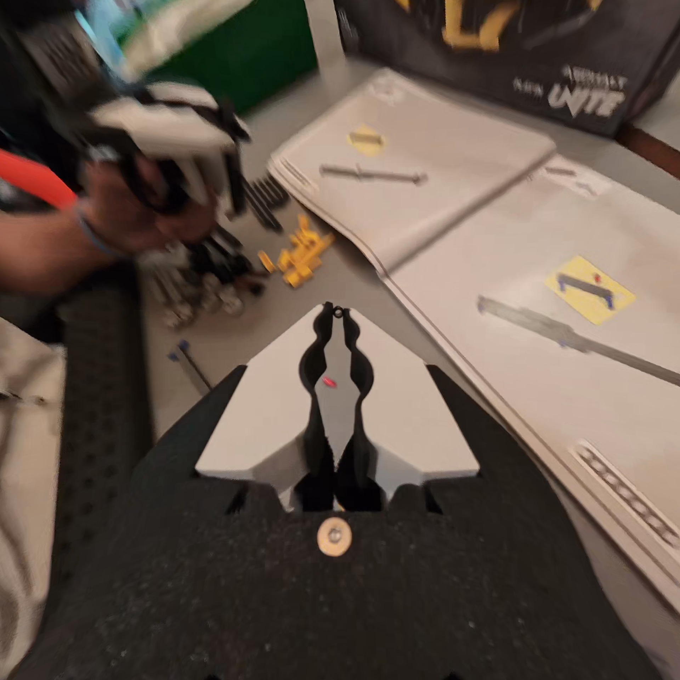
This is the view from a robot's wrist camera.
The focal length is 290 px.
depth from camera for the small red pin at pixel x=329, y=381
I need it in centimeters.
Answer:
24.2cm
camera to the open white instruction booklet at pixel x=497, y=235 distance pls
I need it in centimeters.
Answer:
24.4cm
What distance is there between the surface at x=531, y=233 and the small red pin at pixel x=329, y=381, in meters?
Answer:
0.208m
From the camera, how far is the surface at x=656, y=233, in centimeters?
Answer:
20.8cm
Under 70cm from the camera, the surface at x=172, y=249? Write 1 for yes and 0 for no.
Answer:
1
